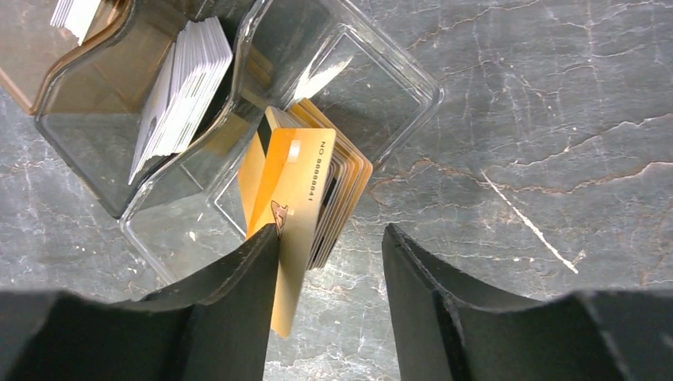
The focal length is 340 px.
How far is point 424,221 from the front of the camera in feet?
0.632

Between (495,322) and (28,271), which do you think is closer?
(495,322)

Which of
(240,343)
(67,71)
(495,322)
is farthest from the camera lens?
(67,71)

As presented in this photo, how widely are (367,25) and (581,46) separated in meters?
0.102

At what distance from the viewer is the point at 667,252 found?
15.7 centimetres

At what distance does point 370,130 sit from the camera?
194 millimetres

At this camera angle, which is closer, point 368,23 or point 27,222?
point 368,23

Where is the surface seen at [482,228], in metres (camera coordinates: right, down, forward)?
(0.079, 0.020, 0.183)

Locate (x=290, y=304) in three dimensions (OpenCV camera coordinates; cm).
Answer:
(-1.7, 4.4, 13.4)

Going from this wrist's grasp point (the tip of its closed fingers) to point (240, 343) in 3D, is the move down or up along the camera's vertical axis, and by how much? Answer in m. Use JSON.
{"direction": "down", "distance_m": 0.020}

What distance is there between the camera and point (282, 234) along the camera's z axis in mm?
139

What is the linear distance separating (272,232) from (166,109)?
0.087 meters

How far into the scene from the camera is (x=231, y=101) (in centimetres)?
17.3

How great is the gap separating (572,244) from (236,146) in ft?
0.648

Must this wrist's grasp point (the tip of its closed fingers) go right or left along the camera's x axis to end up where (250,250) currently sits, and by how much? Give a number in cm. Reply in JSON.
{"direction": "left", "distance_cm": 2.5}

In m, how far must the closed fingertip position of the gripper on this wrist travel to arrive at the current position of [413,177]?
0.066

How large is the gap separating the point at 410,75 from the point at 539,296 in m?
0.135

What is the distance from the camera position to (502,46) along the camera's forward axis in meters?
0.166

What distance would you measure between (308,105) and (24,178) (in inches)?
11.72

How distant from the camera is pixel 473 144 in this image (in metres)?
0.177

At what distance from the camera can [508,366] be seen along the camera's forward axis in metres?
0.048

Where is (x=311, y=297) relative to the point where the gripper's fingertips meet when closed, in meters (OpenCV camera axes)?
(-0.014, 0.053, 0.077)

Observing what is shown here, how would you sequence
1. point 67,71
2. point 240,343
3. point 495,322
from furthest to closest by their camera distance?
point 67,71 > point 240,343 > point 495,322

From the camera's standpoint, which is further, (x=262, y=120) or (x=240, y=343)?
(x=262, y=120)

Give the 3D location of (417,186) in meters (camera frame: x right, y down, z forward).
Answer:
(0.046, -0.003, 0.191)

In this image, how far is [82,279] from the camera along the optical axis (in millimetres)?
306

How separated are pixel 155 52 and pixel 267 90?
79 mm
